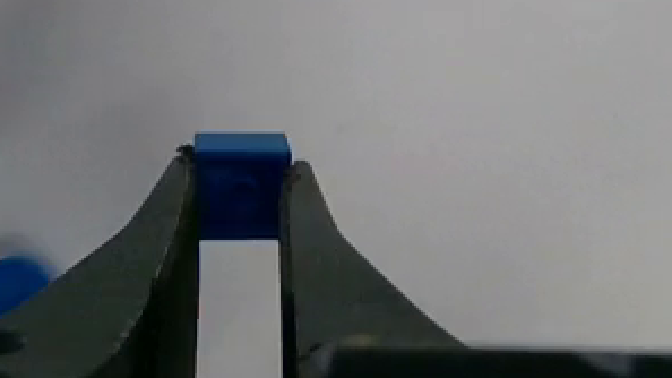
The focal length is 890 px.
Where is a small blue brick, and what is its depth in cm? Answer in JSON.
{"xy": [240, 186], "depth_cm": 14.6}
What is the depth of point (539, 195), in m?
0.357
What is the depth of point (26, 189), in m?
0.259
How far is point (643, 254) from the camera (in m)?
0.386
